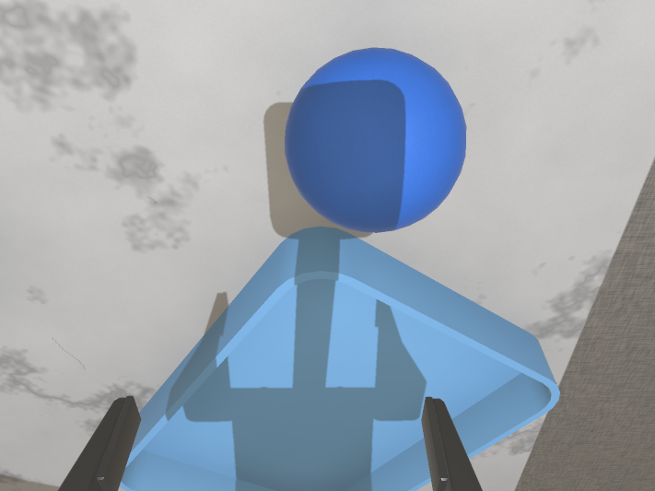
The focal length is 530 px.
Find out if the tray at x=334, y=379 is farther than 10 cm from the camera
A) Yes
B) No
A

Depth order question: does the ball at x=375, y=140 come after the surface at x=181, y=240 going away from the camera?
A) No
B) Yes
A

how far away is the surface at x=447, y=48 from the camera in this shot
A) 17.6 cm
B) 31.2 cm
A

Judging from the image, how far is the tray at x=334, y=379 from the ball at x=375, y=140?
A) 6.8 cm
B) 11.0 cm
C) 4.1 cm
D) 18.0 cm
D

Can you tell if the surface at x=346, y=109 is more than 30 cm away from the camera?
A) No
B) Yes
A

The surface at x=307, y=310 and the surface at x=294, y=122: which is further from the camera?
A) the surface at x=307, y=310
B) the surface at x=294, y=122
A

